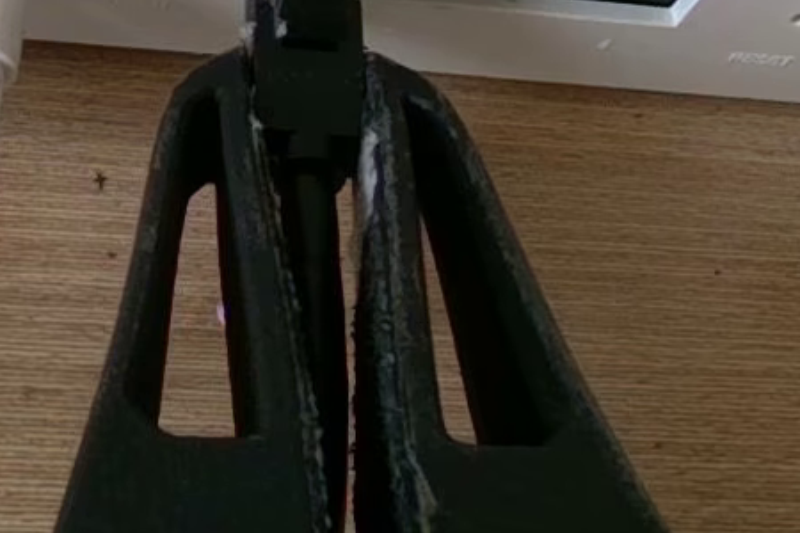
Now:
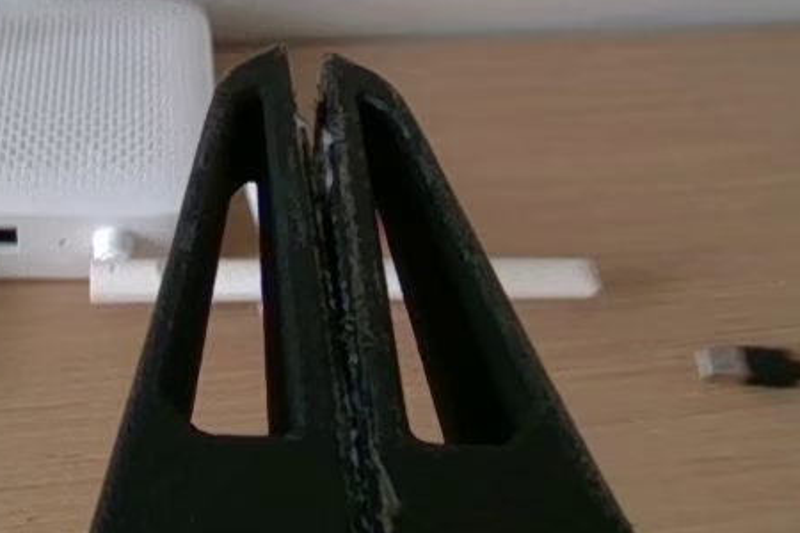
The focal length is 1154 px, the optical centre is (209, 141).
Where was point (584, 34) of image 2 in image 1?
out of view
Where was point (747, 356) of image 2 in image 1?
out of view
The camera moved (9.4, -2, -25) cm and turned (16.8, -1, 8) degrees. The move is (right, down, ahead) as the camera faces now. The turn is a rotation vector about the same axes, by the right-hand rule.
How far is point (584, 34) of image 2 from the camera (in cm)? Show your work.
Match in image 1: out of view, so can't triangulate
Estimated depth ≈ 55.2 cm
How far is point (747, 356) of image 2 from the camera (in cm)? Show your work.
Match in image 1: out of view, so can't triangulate
Estimated depth ≈ 40.4 cm
